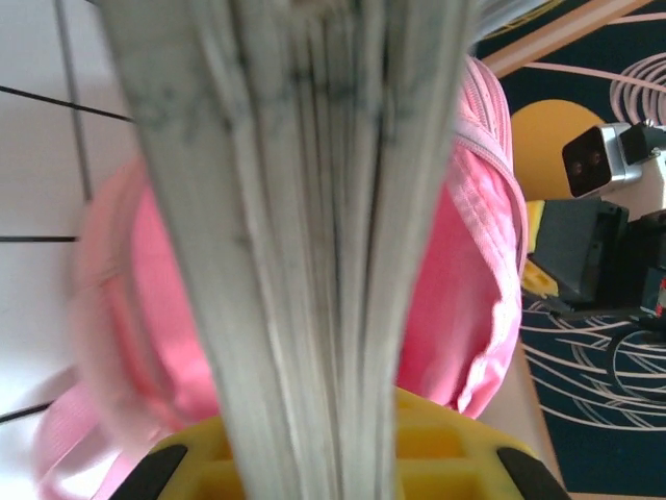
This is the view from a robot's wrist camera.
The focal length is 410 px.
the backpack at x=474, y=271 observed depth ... 20.1 centimeters.
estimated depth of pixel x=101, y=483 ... 22.7 centimeters.
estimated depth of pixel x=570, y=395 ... 62.8 centimeters.
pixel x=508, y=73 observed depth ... 66.4 centimeters.
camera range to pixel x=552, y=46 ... 62.8 centimeters.
